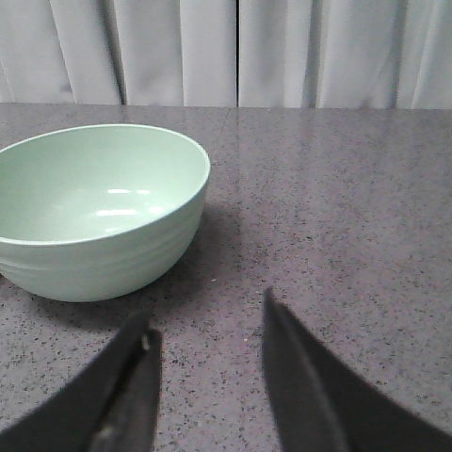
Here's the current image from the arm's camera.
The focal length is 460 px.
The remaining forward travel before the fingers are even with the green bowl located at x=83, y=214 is 33.3 centimeters.
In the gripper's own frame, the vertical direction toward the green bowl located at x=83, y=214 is down.
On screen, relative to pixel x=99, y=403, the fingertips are higher.
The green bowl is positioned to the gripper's left.
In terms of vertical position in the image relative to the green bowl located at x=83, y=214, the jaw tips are further down.
